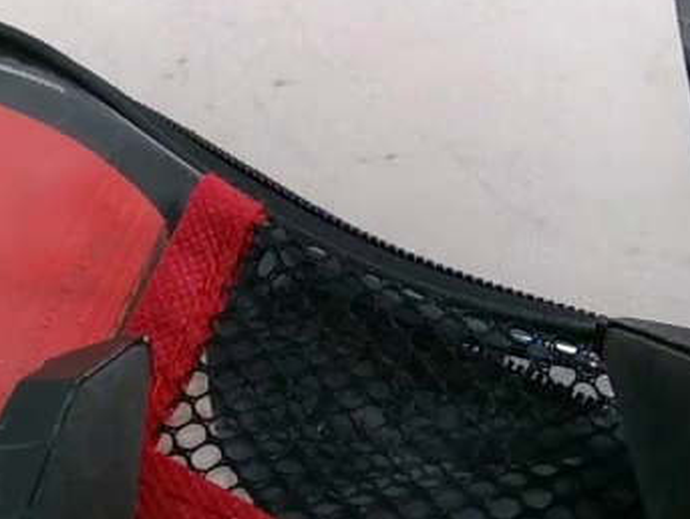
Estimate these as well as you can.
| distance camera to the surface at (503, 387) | 111 mm. |
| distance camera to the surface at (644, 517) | 101 mm. |
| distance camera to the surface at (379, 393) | 110 mm. |
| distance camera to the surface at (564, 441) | 108 mm. |
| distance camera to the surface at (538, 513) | 102 mm. |
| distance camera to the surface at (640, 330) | 98 mm. |
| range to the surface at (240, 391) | 110 mm. |
